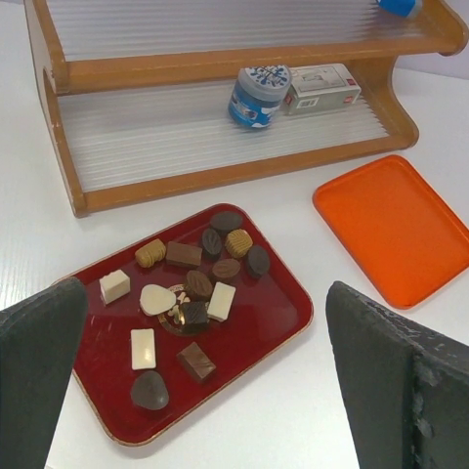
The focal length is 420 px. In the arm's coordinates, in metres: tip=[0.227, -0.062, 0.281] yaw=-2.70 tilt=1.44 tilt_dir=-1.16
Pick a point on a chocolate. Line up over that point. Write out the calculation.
Chocolate: at (197, 365)
Going straight down, the gripper lands at: (139, 404)
Gap right in the image ≈ 0.051 m
Gap up in the image ≈ 0.037 m
Image right, in the arm's axes = (cos(yaw), sin(yaw)) = (cos(-2.70), sin(-2.70)) = (-0.904, -0.427)
Image up, in the arm's axes = (-sin(yaw), cos(yaw)) = (0.427, -0.904)
Move = gap right · image right + gap up · image up = 0.051 · (-0.904, -0.427) + 0.037 · (0.427, -0.904) = (-0.030, -0.055) m
New position = tip + move = (0.227, -0.062) + (-0.030, -0.055) = (0.197, -0.117) m
Length of the move = √((-0.030)² + (-0.055)²) = 0.063 m
Lined up already (within 0.02 m)? 0.063 ≥ 0.02, so no
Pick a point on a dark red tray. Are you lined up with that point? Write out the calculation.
Dark red tray: at (270, 317)
Going straight down, the gripper lands at: (139, 404)
Gap right in the image ≈ 0.128 m
Gap up in the image ≈ 0.097 m
Image right, in the arm's axes = (cos(yaw), sin(yaw)) = (cos(-2.70), sin(-2.70)) = (-0.904, -0.427)
Image up, in the arm's axes = (-sin(yaw), cos(yaw)) = (0.427, -0.904)
Move = gap right · image right + gap up · image up = 0.128 · (-0.904, -0.427) + 0.097 · (0.427, -0.904) = (-0.074, -0.142) m
New position = tip + move = (0.227, -0.062) + (-0.074, -0.142) = (0.153, -0.204) m
Length of the move = √((-0.074)² + (-0.142)²) = 0.160 m
Lined up (within 0.02 m)? 0.160 ≥ 0.02, so no
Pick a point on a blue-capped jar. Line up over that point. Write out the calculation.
Blue-capped jar: at (261, 87)
Going straight down, the gripper lands at: (139, 404)
Gap right in the image ≈ 0.098 m
Gap up in the image ≈ 0.348 m
Image right, in the arm's axes = (cos(yaw), sin(yaw)) = (cos(-2.70), sin(-2.70)) = (-0.904, -0.427)
Image up, in the arm's axes = (-sin(yaw), cos(yaw)) = (0.427, -0.904)
Move = gap right · image right + gap up · image up = 0.098 · (-0.904, -0.427) + 0.348 · (0.427, -0.904) = (0.060, -0.356) m
New position = tip + move = (0.227, -0.062) + (0.060, -0.356) = (0.287, -0.418) m
Length of the move = √(0.060² + (-0.356)²) = 0.361 m
Lined up already (within 0.02 m)? 0.361 ≥ 0.02, so no
